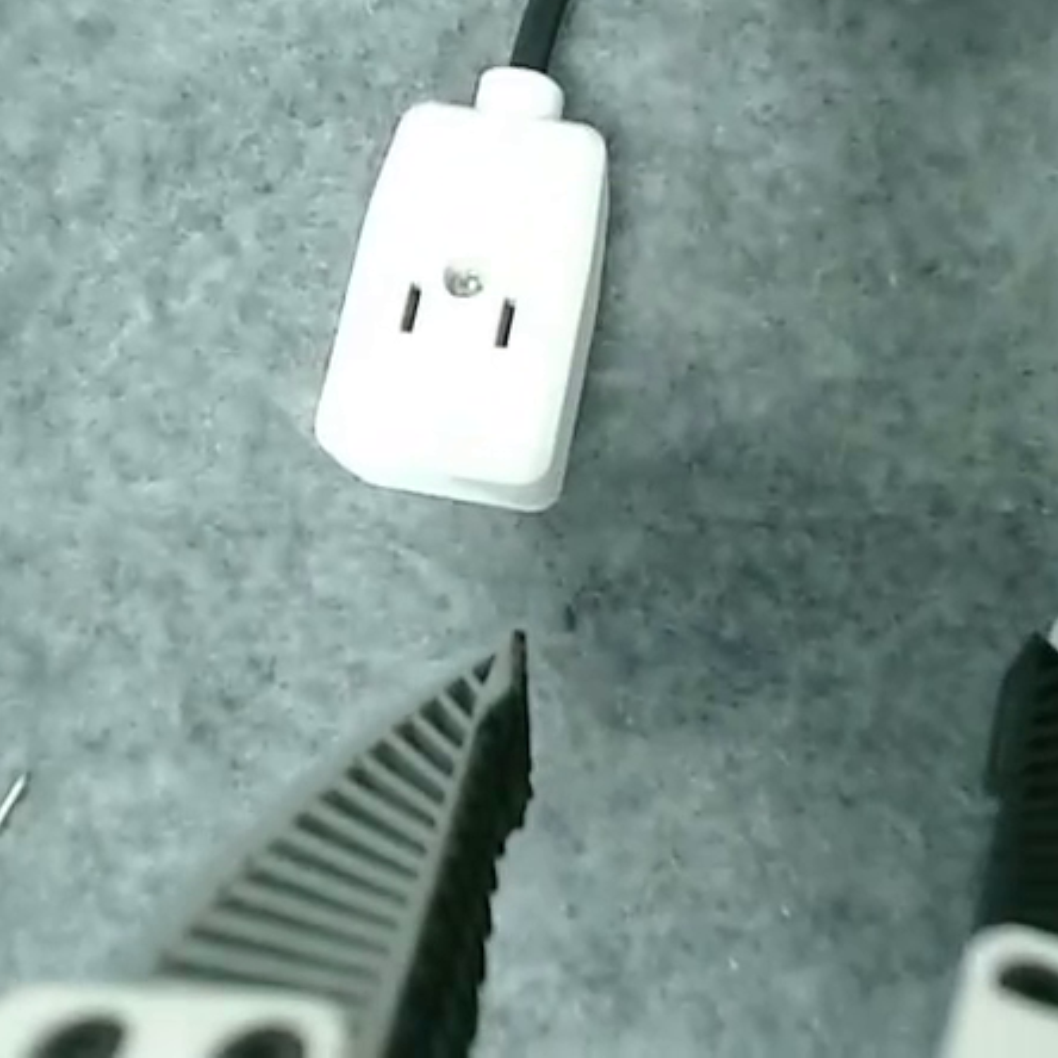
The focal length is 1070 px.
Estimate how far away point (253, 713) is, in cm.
15.3
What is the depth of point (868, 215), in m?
0.153
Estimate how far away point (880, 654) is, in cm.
15.0
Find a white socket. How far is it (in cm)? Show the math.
Pixel: (465, 308)
Endpoints: (427, 495), (527, 70)
Span in pixels = √((527 − 427)² + (495 − 70)²) = 437 px
Actual span ≈ 5.8 cm
Distance = focal length × actual span / span in pixels = 1070 × 5.8 / 437 = 14.2 cm
